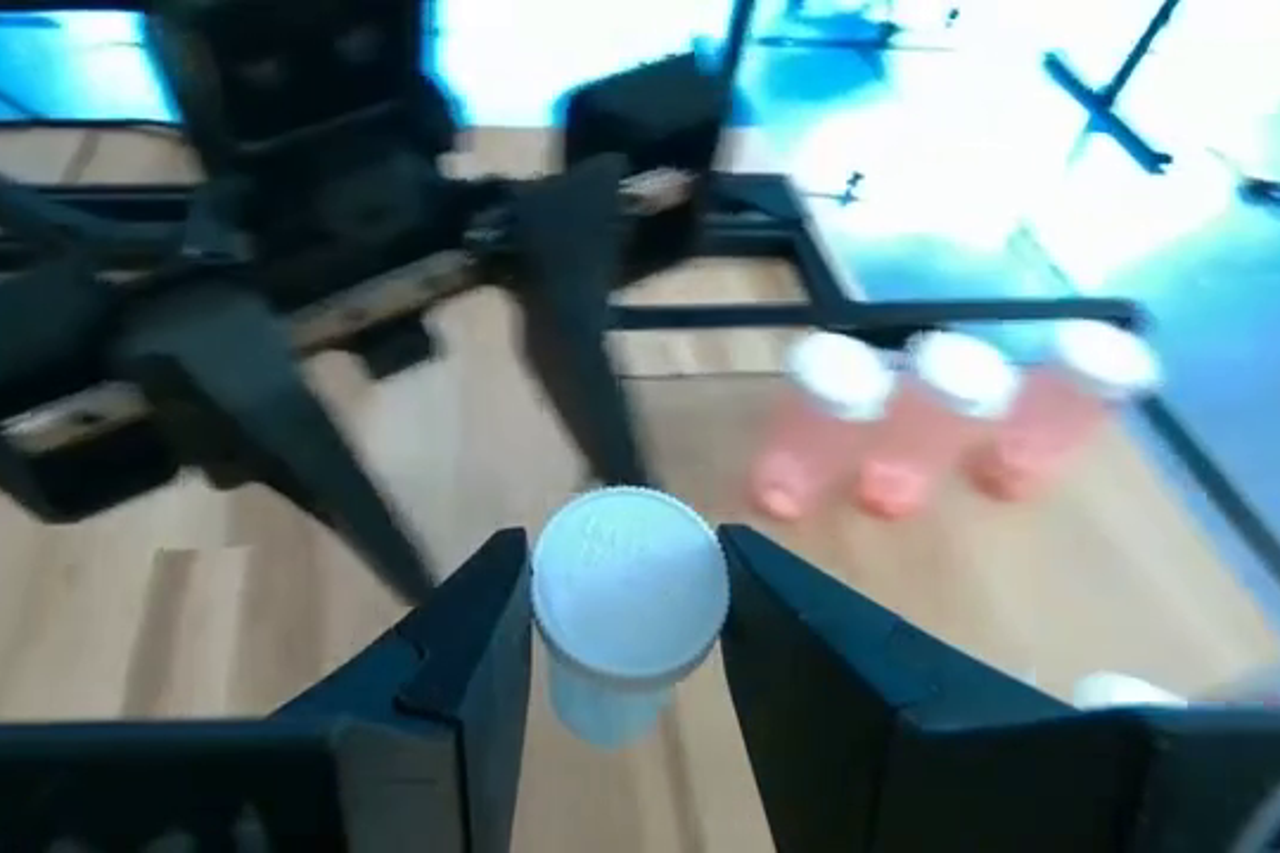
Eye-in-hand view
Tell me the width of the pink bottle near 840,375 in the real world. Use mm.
Approx. 27 millimetres

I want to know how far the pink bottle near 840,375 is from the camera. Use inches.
Approx. 8.2 inches

